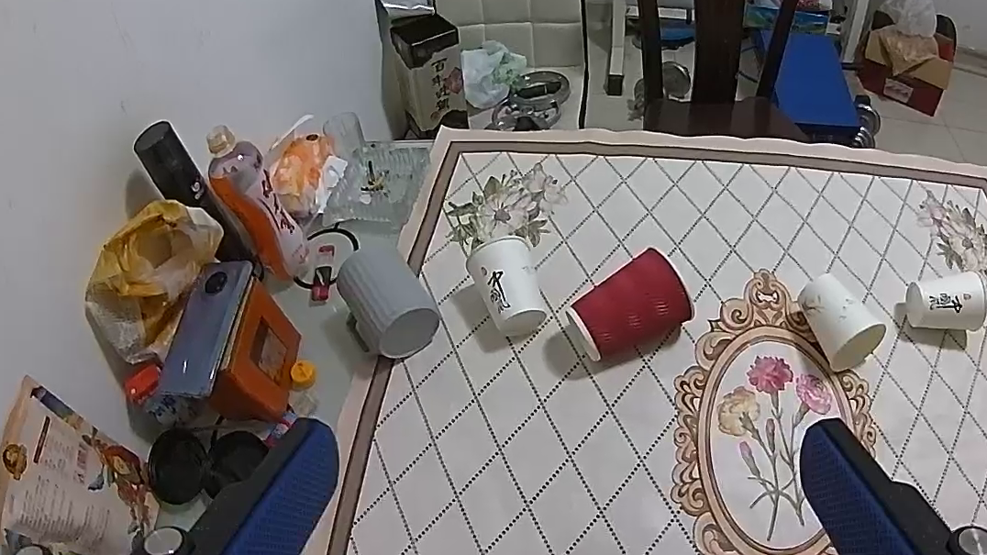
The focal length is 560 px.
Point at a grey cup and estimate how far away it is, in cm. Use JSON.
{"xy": [388, 301], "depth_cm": 54.8}
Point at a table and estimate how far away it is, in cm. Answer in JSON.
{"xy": [562, 507], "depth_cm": 48.3}
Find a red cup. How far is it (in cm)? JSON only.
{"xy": [631, 305], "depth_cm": 54.2}
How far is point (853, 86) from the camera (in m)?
2.046
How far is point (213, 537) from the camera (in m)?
0.070
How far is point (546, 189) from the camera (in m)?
0.739
